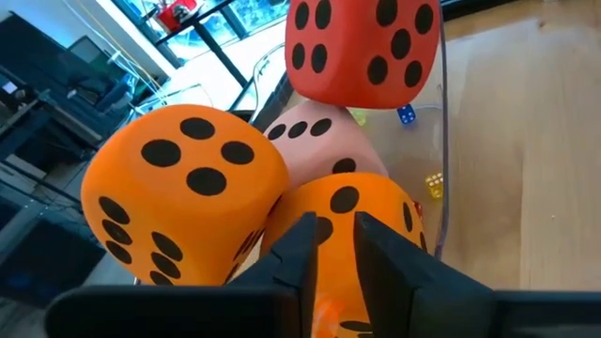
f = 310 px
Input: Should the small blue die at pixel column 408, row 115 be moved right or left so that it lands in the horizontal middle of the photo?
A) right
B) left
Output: B
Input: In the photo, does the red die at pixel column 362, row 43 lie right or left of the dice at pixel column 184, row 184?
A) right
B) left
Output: A
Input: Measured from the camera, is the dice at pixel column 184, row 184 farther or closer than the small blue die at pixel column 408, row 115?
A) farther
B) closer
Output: B
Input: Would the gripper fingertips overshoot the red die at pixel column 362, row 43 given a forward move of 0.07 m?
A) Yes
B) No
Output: B
